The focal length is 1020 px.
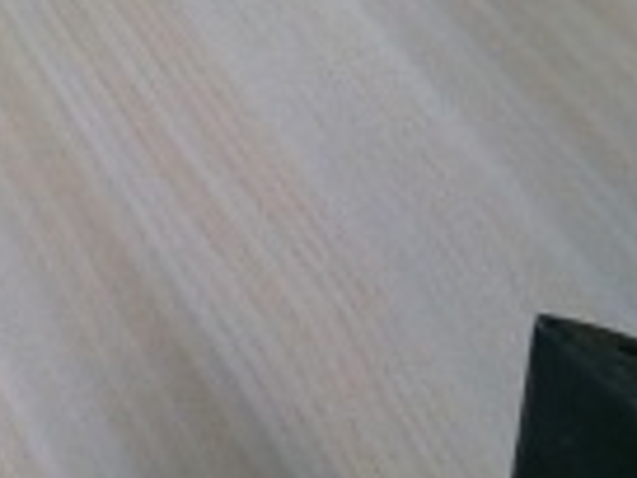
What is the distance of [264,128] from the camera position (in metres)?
0.167

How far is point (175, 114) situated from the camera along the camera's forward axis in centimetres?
16.7

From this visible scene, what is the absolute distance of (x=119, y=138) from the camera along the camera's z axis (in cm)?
16.5

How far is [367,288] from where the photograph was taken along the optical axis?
0.158 m

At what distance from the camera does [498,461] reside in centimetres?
14.9

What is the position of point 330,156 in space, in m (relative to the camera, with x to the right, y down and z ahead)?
(0.001, -0.013, 0.165)

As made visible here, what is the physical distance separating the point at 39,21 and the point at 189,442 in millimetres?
77

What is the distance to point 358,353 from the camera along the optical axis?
0.154 metres

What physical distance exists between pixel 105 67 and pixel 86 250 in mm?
32

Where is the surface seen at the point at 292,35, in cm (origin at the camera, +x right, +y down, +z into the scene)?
(-0.5, -3.4, 17.3)

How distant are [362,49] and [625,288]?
5.5cm

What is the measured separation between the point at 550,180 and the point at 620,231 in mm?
13

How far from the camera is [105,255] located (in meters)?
0.158

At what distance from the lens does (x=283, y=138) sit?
16.6 cm

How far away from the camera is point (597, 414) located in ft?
0.291

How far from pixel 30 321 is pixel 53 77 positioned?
43 millimetres

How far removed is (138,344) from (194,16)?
58 millimetres

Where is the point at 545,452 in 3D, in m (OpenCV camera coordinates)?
(0.020, 0.020, 0.097)
